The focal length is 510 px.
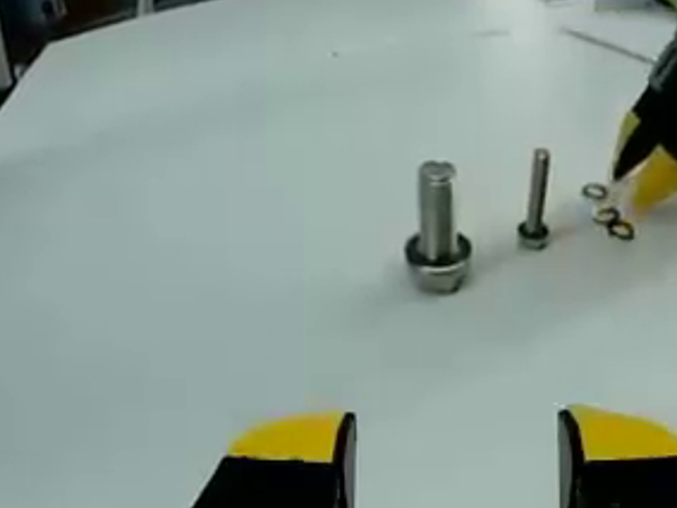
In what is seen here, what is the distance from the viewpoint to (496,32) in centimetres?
63.1

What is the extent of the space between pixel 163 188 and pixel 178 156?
49mm

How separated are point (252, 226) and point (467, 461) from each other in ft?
0.676

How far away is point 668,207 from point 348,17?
1.980ft

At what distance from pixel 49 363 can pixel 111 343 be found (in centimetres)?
4.4

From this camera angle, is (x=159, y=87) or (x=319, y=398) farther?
(x=159, y=87)

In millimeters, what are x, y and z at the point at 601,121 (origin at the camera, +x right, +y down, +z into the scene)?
(235, -118, 400)

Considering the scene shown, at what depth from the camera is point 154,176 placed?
1.323 ft

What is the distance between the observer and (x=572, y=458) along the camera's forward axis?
0.083 metres

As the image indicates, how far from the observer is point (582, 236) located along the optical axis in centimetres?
28.5

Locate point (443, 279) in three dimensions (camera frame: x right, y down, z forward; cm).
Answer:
(5.4, 1.3, 25.8)

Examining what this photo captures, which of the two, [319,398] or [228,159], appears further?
[228,159]

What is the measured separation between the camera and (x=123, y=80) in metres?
0.622

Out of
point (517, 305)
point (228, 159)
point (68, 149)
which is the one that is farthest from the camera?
point (68, 149)

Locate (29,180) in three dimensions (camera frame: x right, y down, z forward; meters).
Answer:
(-0.309, -0.058, 0.429)

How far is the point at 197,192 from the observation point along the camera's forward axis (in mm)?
374

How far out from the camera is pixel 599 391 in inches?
7.93

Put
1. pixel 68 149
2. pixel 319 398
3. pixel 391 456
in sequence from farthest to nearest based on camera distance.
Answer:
pixel 68 149 → pixel 319 398 → pixel 391 456

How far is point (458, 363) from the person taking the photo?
23.0 centimetres

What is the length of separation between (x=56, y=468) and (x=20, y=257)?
7.59 inches

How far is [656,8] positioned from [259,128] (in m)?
0.816

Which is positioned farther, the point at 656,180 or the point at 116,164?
the point at 116,164

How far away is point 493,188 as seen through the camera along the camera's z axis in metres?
0.335
